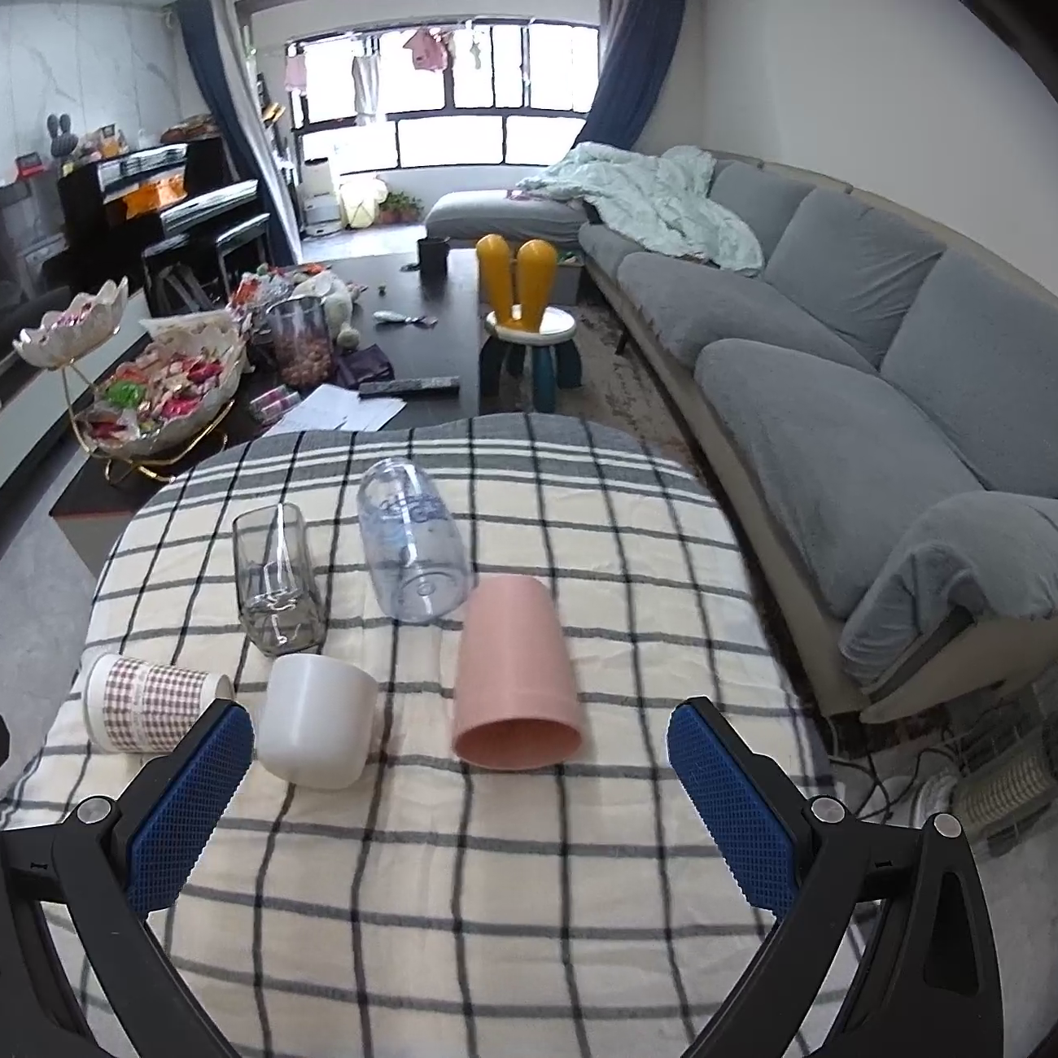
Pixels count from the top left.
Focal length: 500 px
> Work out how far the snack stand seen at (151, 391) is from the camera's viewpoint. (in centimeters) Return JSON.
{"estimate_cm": 63.9}
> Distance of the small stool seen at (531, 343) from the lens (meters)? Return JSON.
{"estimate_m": 1.293}
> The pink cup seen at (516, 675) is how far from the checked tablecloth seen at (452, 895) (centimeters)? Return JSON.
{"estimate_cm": 13.5}
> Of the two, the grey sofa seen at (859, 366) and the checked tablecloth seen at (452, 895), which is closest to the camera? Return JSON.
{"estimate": "checked tablecloth"}
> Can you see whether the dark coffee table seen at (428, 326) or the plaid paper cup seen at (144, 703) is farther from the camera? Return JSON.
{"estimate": "dark coffee table"}
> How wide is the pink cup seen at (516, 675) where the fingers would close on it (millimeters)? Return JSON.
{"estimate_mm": 67}
